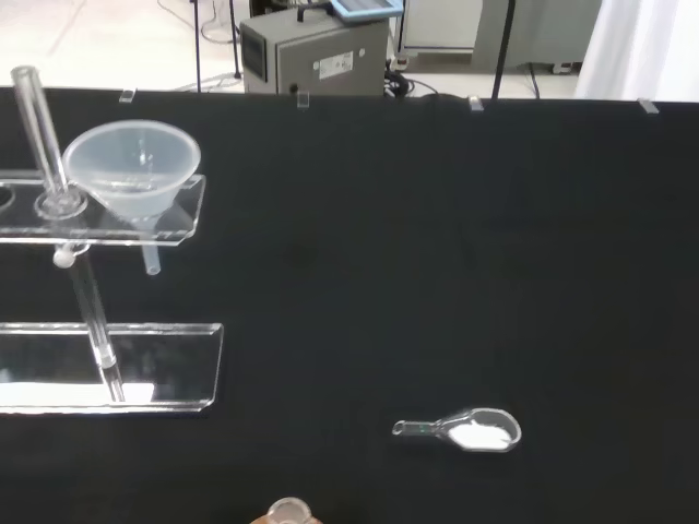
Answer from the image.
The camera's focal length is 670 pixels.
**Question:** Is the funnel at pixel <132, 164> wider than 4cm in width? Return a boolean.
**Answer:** True

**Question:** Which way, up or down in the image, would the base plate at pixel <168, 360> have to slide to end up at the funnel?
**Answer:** up

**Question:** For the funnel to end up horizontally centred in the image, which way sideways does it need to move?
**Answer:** right

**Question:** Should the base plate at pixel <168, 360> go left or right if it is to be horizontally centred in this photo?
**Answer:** right

